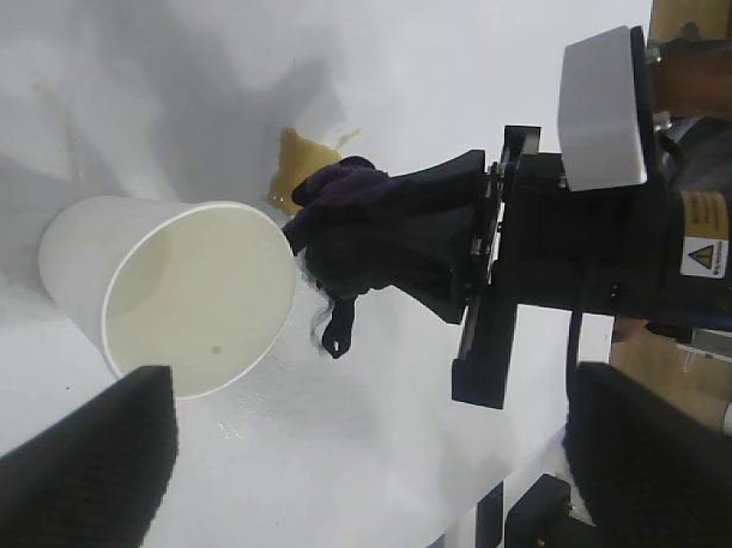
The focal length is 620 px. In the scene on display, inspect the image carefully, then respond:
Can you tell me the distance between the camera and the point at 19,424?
245 mm

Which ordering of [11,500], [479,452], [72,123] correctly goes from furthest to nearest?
[479,452] → [72,123] → [11,500]

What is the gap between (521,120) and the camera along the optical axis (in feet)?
1.558

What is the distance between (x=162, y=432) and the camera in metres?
0.116

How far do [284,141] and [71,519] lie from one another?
0.808ft

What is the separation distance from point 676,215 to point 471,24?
9.78 inches

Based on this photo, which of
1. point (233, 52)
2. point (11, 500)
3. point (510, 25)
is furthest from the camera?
point (510, 25)

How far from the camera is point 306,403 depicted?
365 mm

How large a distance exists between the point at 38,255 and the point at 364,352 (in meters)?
0.211

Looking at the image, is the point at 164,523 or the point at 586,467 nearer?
the point at 586,467

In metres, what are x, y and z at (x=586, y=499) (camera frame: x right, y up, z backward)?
(0.041, -0.042, -0.116)

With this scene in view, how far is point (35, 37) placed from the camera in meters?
0.220

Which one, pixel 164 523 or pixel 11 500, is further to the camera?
pixel 164 523

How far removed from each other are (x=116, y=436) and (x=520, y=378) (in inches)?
20.15

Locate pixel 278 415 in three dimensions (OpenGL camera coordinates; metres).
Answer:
(-0.049, -0.080, -0.350)

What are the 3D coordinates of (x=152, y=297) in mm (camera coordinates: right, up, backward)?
(-90, -10, -263)

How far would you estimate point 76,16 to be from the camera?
22.8 centimetres

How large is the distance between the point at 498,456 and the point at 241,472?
1.013ft

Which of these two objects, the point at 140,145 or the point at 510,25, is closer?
the point at 140,145

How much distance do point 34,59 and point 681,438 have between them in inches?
9.13

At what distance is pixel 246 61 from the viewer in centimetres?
28.4

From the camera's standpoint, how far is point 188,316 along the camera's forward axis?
246 mm

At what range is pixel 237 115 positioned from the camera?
0.287m
